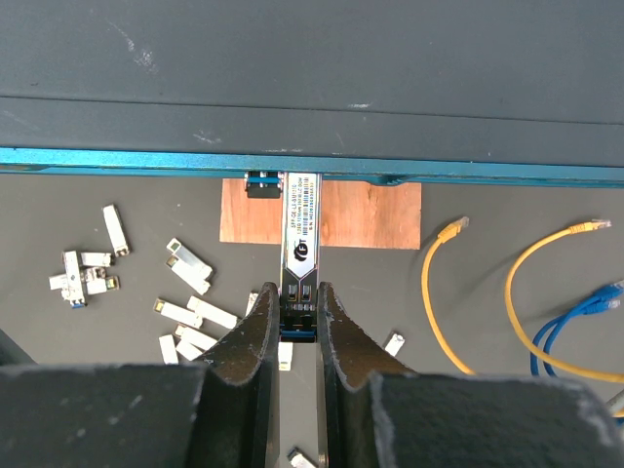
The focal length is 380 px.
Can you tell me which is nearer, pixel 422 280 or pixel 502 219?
pixel 422 280

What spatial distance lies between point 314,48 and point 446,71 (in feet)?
0.153

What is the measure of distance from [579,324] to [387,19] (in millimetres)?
470

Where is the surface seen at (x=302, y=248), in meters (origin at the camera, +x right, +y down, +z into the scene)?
(-0.003, 0.004, 0.132)

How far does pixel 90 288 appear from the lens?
1.325 ft

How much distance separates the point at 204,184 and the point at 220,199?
24mm

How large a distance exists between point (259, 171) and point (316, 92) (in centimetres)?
3.3

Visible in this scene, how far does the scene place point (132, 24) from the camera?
0.121 metres

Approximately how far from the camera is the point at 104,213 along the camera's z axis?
1.340 ft

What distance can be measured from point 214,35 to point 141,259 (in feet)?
1.117

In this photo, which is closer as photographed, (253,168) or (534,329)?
(253,168)

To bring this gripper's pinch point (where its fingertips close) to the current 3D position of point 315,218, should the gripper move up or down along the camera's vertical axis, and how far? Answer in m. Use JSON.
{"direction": "up", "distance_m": 0.027}

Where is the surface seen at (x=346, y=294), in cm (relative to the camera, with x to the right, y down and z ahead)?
(3.9, 6.5, 43.1)

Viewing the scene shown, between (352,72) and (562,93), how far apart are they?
7.8 cm

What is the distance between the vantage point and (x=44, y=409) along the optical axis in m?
0.033

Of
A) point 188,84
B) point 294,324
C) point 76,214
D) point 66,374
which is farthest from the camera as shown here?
point 76,214

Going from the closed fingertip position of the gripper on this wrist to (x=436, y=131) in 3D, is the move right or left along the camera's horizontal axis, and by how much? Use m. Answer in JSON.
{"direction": "right", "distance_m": 0.047}

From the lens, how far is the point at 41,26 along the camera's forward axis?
118 millimetres

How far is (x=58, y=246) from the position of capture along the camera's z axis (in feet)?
1.340

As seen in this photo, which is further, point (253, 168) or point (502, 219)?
point (502, 219)

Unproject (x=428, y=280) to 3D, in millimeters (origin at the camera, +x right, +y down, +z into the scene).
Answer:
(134, 50, 439)

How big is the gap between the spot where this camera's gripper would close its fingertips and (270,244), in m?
0.278

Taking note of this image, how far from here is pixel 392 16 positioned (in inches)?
5.13

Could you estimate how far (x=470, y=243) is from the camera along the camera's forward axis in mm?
444

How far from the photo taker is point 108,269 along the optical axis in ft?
1.349

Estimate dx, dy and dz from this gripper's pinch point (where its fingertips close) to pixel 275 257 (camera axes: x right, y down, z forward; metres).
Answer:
(-0.037, 0.003, 0.276)

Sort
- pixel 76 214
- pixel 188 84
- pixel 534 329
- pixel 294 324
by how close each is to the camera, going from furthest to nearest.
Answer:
pixel 534 329
pixel 76 214
pixel 188 84
pixel 294 324
